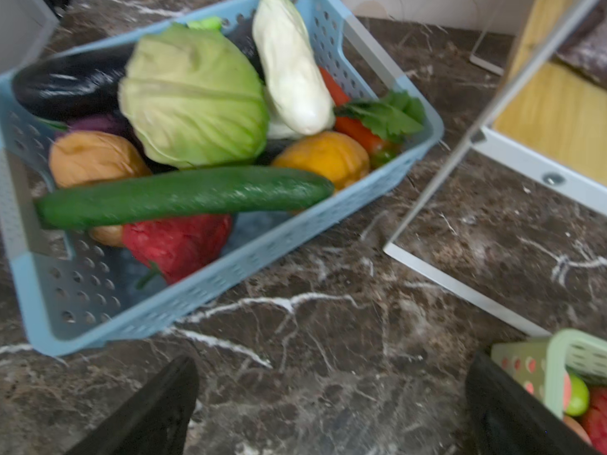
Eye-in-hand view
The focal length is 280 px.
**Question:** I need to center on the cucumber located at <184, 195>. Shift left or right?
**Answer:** Left, that's it.

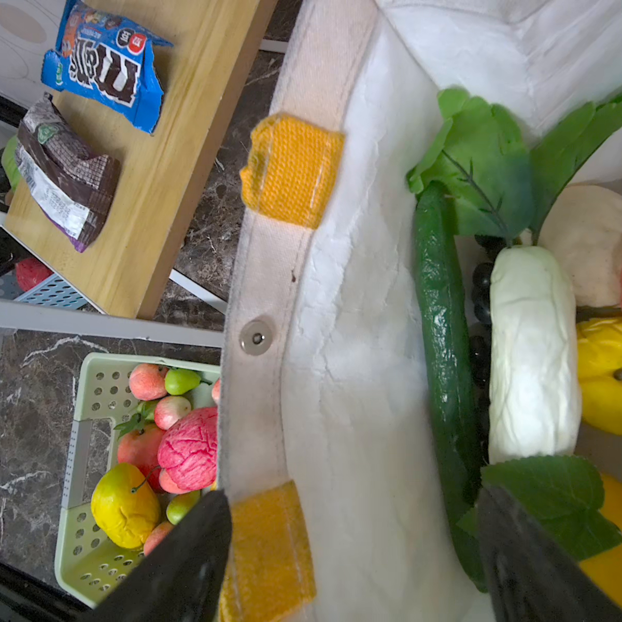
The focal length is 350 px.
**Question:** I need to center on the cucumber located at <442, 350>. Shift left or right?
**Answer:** Right, that's it.

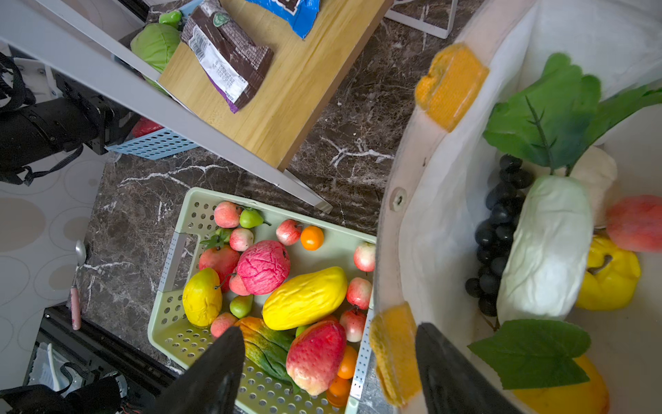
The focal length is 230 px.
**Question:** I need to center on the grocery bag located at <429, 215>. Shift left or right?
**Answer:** Right, that's it.

